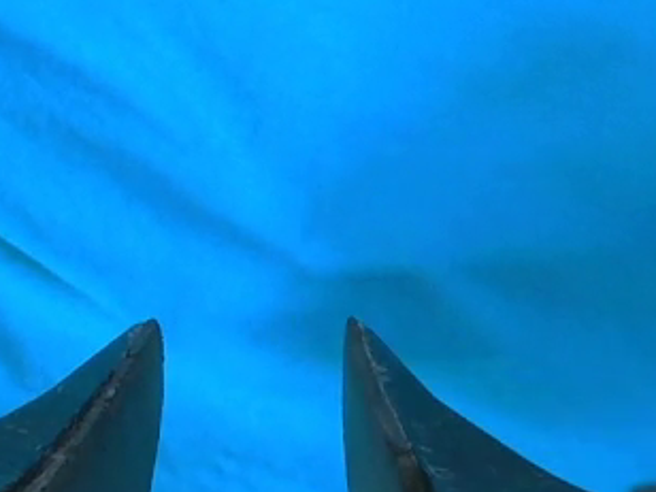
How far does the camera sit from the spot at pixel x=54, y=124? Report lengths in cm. 19 cm
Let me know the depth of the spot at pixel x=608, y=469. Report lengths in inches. 7 in
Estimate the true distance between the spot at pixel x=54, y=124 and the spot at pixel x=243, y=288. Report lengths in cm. 6 cm
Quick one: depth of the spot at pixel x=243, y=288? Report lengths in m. 0.20 m
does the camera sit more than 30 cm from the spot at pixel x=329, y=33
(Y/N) N
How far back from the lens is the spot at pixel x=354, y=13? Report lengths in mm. 174 mm
